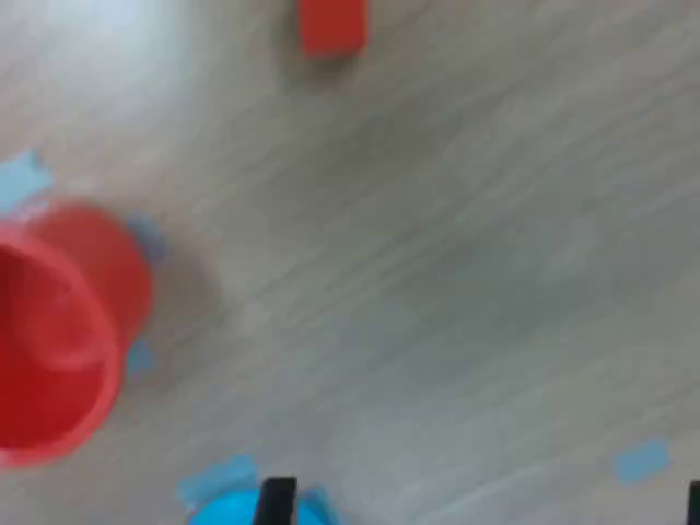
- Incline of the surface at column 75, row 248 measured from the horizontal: 81°
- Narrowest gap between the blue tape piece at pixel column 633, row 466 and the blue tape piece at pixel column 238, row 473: 0.188 m
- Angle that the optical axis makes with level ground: 71°
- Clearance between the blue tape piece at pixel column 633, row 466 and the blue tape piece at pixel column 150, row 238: 0.253 m
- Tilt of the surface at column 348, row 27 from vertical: 87°
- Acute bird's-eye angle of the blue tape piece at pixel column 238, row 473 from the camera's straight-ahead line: 71°
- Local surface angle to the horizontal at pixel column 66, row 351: 11°
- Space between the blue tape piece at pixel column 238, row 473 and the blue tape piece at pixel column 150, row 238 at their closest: 0.112 m
